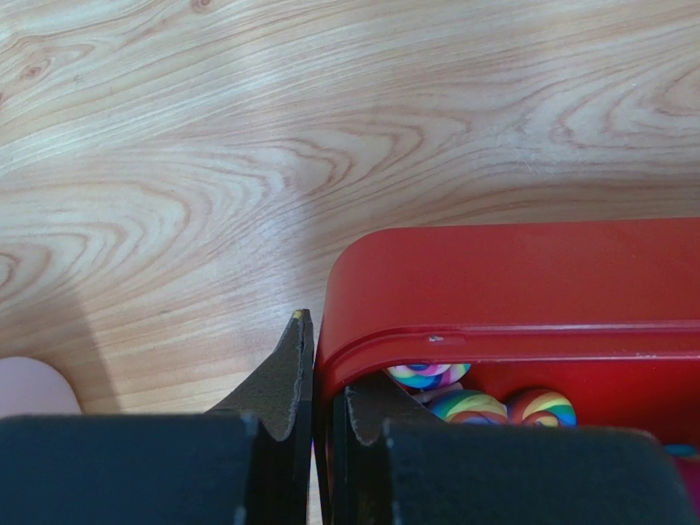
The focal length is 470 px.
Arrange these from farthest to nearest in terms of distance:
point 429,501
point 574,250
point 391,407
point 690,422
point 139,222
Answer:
point 139,222, point 690,422, point 574,250, point 391,407, point 429,501

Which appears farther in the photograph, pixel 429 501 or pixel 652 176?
pixel 652 176

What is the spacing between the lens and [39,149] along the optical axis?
193 millimetres

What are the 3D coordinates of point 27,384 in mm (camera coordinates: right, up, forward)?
(-140, -53, 197)

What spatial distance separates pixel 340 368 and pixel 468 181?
12.3cm

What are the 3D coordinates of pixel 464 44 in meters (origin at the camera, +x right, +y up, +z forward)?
(0.042, 0.081, 0.179)

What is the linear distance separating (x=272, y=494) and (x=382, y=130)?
0.530 ft

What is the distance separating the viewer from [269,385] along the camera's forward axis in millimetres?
87

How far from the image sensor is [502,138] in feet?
0.61

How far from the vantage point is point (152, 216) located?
0.654 ft

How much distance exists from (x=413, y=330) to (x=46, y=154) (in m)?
0.18

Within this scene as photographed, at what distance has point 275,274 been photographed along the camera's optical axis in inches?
8.05

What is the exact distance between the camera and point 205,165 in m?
0.19

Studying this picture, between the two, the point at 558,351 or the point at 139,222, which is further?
the point at 139,222

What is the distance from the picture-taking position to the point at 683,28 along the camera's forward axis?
0.577 feet

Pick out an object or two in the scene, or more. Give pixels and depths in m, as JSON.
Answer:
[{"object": "red tray", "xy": [555, 273], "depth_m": 0.106}]

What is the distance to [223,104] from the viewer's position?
0.19 m

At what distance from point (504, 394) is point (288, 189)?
0.376ft
